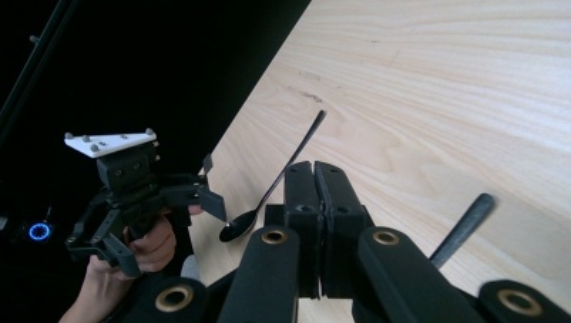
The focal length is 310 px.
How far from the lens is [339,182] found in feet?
0.31

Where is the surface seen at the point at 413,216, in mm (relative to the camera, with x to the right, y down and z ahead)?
(86, 37, 209)

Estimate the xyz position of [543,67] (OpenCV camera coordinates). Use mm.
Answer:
(155, -57, 189)

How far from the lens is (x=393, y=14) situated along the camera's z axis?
32.4 cm

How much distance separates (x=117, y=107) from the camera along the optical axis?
3.201 feet

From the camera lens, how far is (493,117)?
19.7cm

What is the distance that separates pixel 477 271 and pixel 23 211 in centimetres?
130.6

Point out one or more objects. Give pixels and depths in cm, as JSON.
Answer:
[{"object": "dark handle", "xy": [464, 228], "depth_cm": 18.0}]

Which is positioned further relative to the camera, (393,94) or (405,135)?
(393,94)

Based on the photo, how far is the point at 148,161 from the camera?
320 mm

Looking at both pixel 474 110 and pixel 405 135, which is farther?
pixel 405 135

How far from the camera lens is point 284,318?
0.05 metres

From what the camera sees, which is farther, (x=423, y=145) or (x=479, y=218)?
(x=423, y=145)

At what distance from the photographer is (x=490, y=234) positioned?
170 millimetres

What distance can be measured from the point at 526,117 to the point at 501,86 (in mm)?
30

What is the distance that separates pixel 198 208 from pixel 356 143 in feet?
0.59

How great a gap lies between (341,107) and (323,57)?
4.14 inches

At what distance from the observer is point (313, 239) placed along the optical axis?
0.08 m
